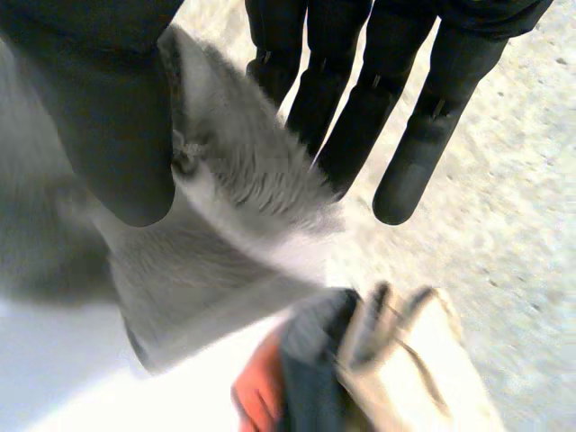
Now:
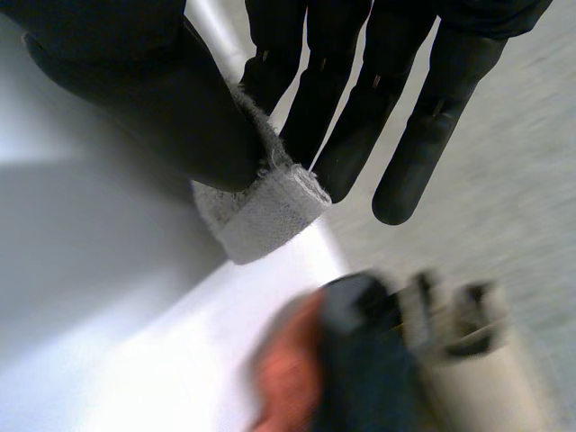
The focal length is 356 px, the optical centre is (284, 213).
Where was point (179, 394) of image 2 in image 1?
[170, 416]
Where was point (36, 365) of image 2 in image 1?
[58, 411]
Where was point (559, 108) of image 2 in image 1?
[514, 101]
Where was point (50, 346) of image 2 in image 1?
[66, 396]
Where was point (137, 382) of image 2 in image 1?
[134, 411]
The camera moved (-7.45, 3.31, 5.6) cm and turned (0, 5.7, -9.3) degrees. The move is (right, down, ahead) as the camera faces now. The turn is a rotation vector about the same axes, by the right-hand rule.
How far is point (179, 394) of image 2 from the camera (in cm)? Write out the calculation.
Match in image 1: (170, 416)
Lens distortion: small
Corrected for the turn = (170, 416) rotated by (0, -5.7, 9.3) degrees = (96, 400)
Disparity in x = 96 - 179 = -83 px
Pixels from centre = 96 - 284 = -188 px
Depth = (focal length · move right - pixels from centre · move ahead) / disparity = (356 · (-7.45) - (-188) · 5.6) / (-83) = (-2652.2 - (-1052.8)) / (-83) = -1599.4 / (-83) = 19.3 cm
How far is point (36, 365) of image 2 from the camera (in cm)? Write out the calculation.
Match in image 1: (58, 411)
Lens distortion: small
Corrected for the turn = (58, 411) rotated by (0, -5.7, 9.3) degrees = (-28, 381)
Disparity in x = -28 - 36 = -64 px
Pixels from centre = -28 - 284 = -312 px
Depth = (focal length · move right - pixels from centre · move ahead) / disparity = (356 · (-7.45) - (-312) · 5.6) / (-64) = (-2652.2 - (-1747.2)) / (-64) = -905 / (-64) = 14.1 cm
